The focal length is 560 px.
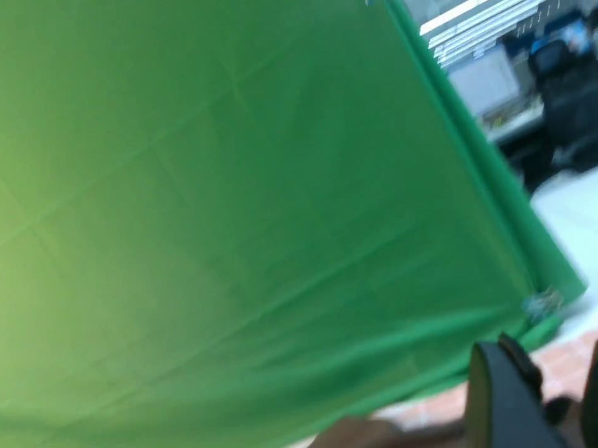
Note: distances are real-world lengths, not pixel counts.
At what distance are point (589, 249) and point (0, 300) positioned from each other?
0.810 m

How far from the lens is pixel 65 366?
0.774 meters

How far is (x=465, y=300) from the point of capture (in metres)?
0.652

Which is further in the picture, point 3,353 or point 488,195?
point 3,353

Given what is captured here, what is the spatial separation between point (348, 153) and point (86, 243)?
34.8cm

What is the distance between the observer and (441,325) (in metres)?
0.656

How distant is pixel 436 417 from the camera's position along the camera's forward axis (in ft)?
1.957

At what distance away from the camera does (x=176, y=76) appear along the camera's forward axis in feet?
2.124

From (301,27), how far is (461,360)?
0.418 meters

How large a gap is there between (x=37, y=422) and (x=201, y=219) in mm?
397

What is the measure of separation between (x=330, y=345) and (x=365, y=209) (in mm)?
179

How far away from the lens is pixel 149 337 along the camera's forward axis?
0.737m

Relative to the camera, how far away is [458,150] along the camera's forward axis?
2.019ft

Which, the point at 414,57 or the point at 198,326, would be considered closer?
the point at 414,57

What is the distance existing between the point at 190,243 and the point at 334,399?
26.4cm

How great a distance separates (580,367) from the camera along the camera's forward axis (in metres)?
0.547

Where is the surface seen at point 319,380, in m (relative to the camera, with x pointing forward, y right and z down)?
(0.702, 0.026, 0.196)

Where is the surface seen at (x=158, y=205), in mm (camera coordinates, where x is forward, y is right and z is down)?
(688, -168, -23)

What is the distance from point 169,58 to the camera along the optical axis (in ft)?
2.116

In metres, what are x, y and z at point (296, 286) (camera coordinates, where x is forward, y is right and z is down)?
(0.684, -0.003, 0.076)

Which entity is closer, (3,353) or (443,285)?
(443,285)
